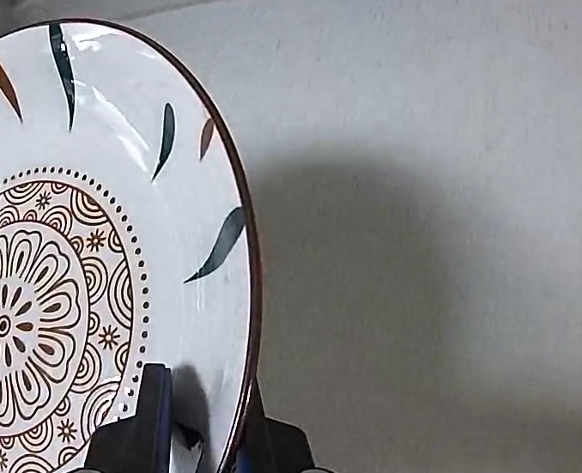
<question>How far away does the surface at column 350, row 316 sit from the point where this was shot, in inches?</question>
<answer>Looks like 10.8in.</answer>
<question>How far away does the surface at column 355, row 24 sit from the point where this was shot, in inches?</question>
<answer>Looks like 14.3in.</answer>
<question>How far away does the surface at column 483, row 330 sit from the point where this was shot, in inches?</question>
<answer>Looks like 10.0in.</answer>
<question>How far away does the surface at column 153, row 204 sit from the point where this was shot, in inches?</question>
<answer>Looks like 5.6in.</answer>
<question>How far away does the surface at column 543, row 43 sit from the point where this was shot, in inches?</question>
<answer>Looks like 12.4in.</answer>
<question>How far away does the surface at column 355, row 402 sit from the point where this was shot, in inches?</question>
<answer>Looks like 10.0in.</answer>
